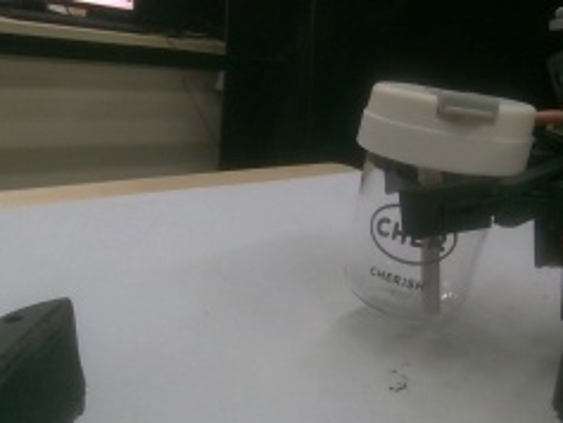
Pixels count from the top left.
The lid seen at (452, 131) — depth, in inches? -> 9.0
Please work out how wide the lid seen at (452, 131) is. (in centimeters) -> 3.5
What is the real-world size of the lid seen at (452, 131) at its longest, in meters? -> 0.078
